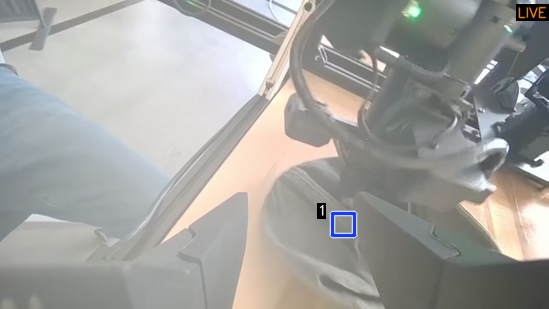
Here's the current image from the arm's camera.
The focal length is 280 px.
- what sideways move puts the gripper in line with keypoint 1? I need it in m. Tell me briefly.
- Close to 0.047 meters to the right.
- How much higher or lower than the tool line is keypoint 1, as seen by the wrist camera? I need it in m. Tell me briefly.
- Approximately 0.093 meters down.
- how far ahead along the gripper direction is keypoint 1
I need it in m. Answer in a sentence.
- That'd be 0.119 meters.
